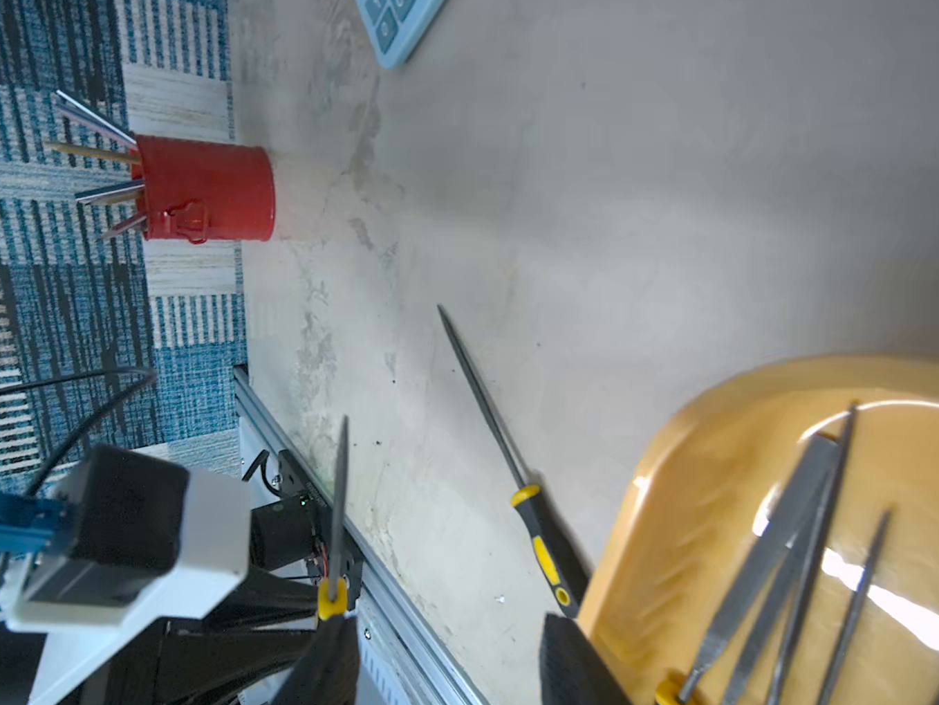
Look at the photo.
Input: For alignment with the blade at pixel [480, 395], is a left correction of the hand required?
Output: No.
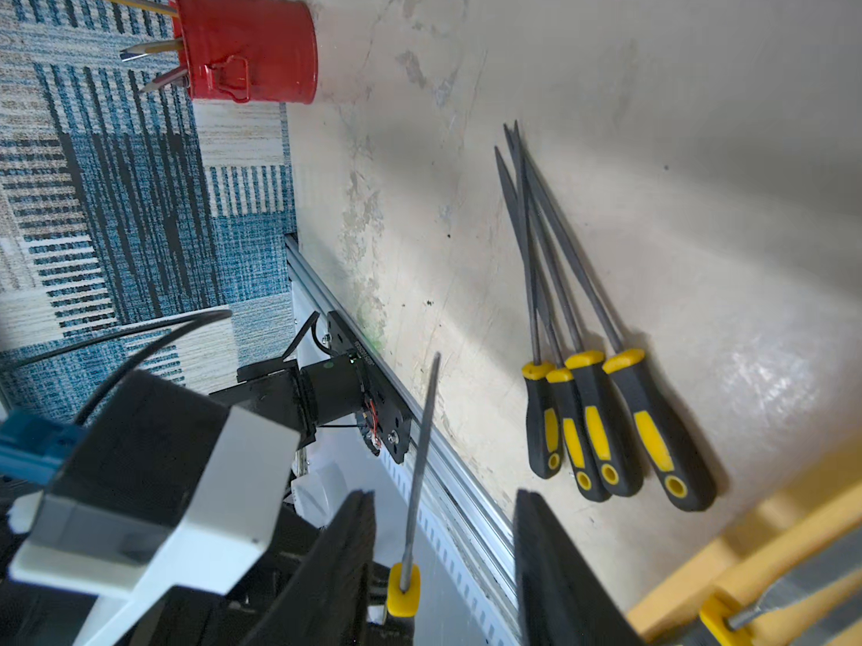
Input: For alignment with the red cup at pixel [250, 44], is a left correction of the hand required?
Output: Yes.
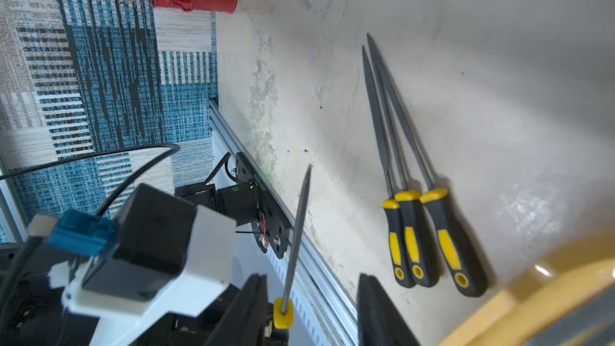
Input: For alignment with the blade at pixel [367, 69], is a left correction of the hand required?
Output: No.
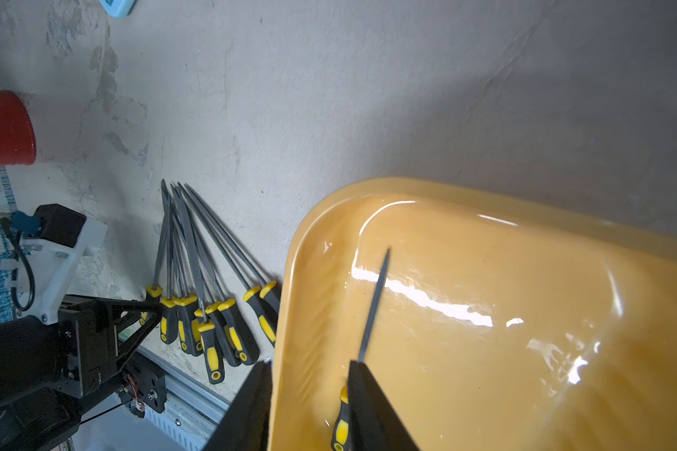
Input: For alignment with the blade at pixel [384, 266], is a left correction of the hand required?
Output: No.
